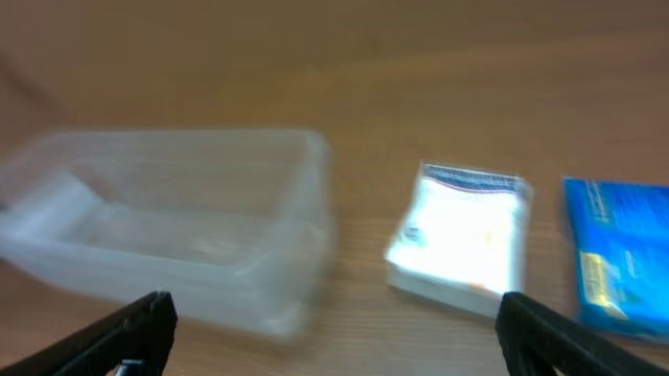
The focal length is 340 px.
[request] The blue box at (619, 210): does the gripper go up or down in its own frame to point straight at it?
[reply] Move down.
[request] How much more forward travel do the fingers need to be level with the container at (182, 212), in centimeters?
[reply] 25.1 centimeters ahead.
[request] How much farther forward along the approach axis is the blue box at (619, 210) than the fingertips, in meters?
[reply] The blue box at (619, 210): 0.136 meters.
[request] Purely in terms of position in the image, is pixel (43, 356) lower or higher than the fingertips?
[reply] Pixel (43, 356) is lower in the image.
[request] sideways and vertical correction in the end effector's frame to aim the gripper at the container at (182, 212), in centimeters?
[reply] Go 16.4 centimeters left and 10.8 centimeters down.
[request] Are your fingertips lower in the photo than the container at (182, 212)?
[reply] Yes.
